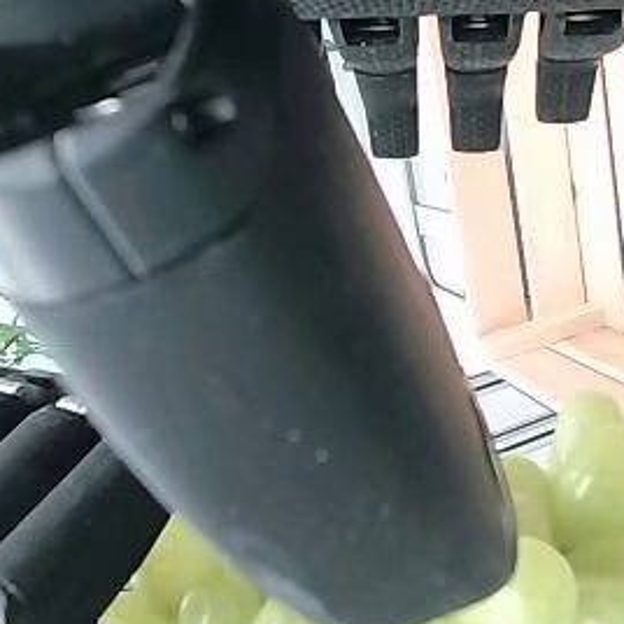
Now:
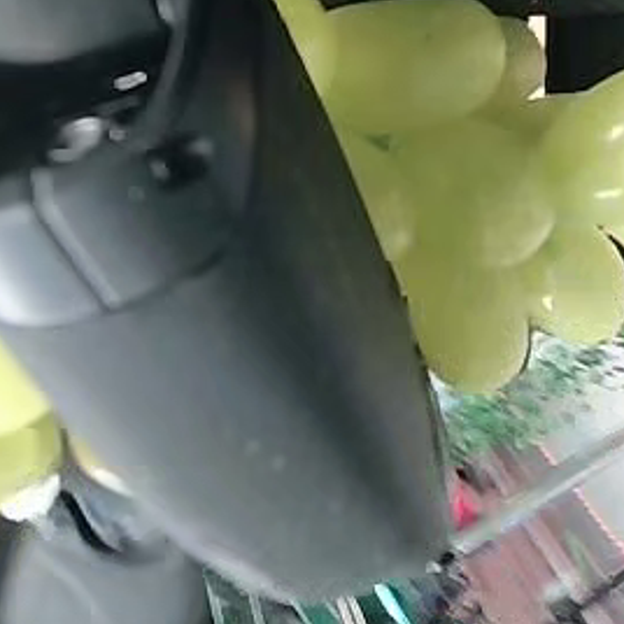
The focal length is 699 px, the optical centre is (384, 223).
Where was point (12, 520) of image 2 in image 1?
out of view
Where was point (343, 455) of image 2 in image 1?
on the gripper
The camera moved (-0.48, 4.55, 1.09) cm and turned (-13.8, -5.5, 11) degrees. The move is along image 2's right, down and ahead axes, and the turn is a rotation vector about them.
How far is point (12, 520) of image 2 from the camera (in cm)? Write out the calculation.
Same point in image 1: out of view, so can't triangulate
Depth by eye ≈ 16.1 cm
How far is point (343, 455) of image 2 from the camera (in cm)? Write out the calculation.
Same point in image 1: it moves with the camera, so can't triangulate
Depth by eye ≈ 7.6 cm
